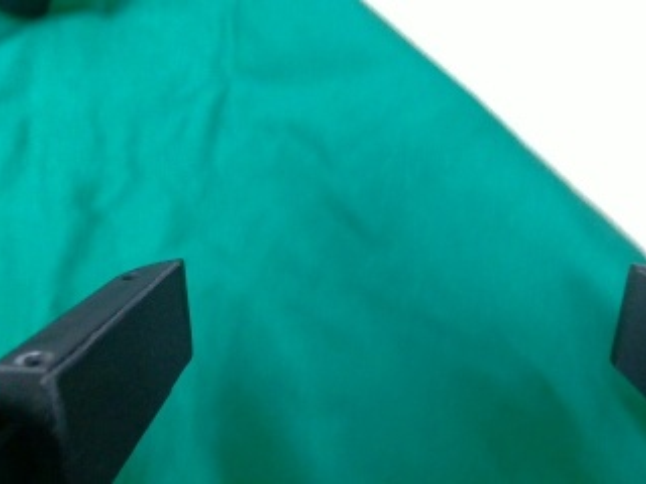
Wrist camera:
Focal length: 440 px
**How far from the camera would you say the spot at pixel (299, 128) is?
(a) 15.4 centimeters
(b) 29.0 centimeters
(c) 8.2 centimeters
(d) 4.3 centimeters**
a

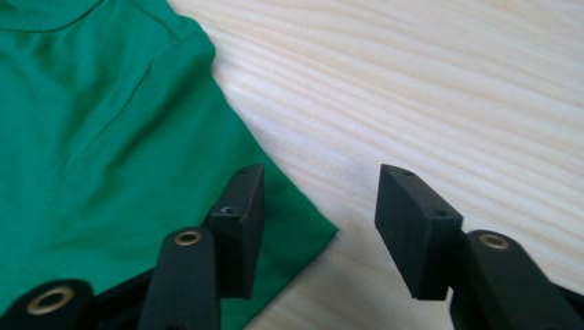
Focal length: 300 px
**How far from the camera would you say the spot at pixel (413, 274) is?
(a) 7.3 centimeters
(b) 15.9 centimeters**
a

